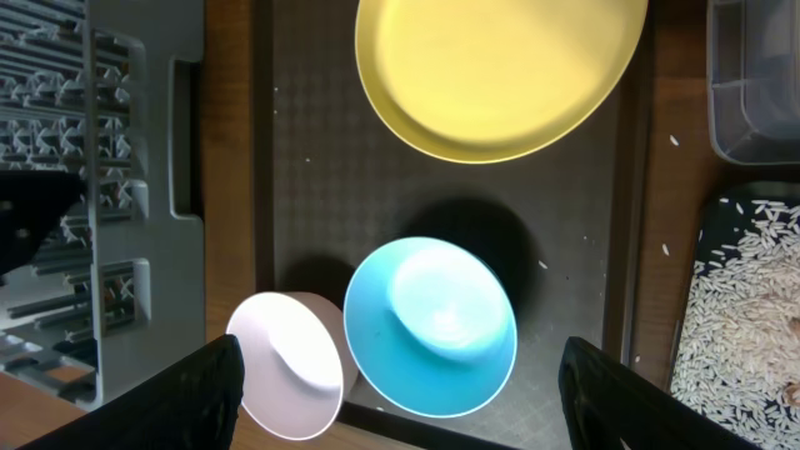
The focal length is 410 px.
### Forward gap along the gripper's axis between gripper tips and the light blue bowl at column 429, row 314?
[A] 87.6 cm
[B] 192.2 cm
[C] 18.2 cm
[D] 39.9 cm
[C]

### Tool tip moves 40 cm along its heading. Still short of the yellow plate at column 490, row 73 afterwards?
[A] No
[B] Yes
[A]

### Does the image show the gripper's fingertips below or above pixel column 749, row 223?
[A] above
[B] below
[B]

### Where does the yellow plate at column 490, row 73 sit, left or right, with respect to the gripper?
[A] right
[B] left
[A]

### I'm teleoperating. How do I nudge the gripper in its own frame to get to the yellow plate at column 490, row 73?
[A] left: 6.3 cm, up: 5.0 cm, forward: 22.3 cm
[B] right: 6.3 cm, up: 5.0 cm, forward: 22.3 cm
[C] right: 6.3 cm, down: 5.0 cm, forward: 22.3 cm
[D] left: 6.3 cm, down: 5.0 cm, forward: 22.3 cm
[B]

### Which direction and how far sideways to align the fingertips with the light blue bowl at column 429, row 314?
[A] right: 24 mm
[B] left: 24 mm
[A]

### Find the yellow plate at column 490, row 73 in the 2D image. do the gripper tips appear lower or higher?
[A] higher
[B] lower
[B]

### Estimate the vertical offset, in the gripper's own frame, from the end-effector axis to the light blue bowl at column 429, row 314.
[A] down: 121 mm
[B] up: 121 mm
[A]

